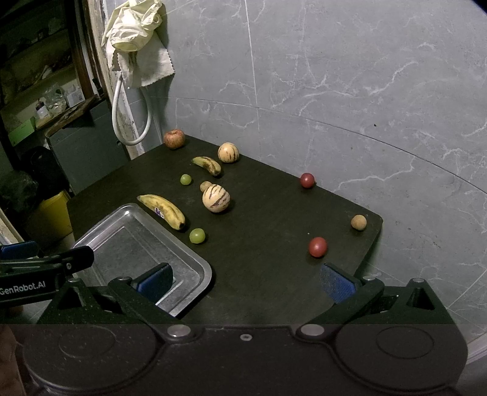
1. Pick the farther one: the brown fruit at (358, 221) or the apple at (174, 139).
apple
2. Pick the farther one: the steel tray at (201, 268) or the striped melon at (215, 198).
striped melon
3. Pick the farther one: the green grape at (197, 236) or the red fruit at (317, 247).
green grape
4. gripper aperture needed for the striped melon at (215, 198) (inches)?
1.9
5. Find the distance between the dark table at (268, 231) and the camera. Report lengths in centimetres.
40.2
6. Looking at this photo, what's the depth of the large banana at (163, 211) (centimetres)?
43.0
